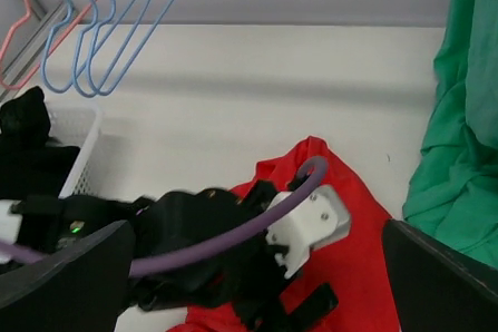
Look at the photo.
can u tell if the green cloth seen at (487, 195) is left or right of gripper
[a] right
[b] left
a

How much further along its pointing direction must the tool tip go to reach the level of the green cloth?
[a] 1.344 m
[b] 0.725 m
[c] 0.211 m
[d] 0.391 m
c

